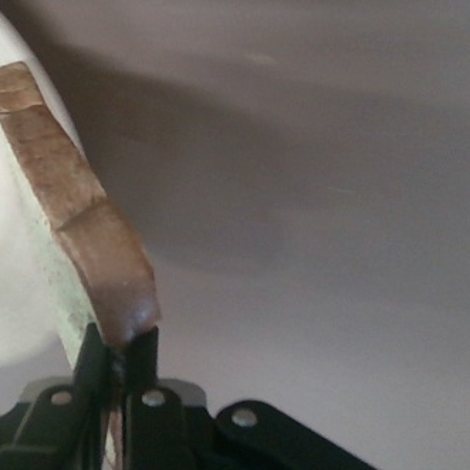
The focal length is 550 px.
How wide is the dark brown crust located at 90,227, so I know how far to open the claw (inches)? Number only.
0.7

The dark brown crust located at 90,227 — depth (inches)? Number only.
5.8

